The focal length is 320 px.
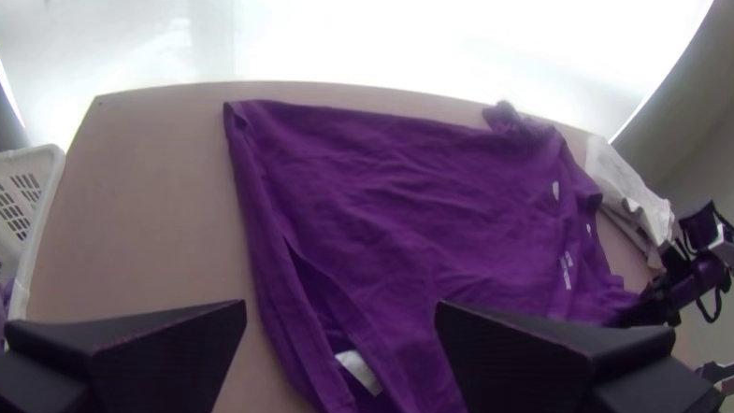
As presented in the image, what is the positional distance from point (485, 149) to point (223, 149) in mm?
390

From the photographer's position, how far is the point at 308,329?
0.27 m

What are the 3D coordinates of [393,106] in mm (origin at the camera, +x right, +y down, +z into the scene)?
(44, -162, 509)

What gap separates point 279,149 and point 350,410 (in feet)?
0.99

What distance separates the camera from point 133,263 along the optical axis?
0.27m

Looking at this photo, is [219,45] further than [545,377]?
Yes

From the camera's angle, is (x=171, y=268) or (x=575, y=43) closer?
(x=171, y=268)

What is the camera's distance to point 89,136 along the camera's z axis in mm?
339

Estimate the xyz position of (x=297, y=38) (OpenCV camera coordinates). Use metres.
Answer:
(-0.124, -0.320, 0.542)

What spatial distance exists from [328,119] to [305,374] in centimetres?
32.5

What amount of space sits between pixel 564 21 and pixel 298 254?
764 millimetres

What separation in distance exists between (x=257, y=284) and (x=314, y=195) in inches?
4.67

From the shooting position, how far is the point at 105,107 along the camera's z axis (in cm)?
37.5

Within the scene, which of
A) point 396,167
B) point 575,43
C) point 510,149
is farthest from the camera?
point 575,43

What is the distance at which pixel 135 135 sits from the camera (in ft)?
1.18

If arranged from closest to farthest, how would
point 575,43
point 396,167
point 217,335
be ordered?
1. point 217,335
2. point 396,167
3. point 575,43

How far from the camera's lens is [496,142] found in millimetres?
499

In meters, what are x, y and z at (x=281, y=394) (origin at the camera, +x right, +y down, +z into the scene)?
(-0.073, 0.167, 0.244)

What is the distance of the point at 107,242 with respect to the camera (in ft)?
0.89

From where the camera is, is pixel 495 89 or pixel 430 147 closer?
pixel 430 147

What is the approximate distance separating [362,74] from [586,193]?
1.641 ft

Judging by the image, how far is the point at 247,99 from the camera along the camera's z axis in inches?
17.34

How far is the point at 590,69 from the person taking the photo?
0.68m
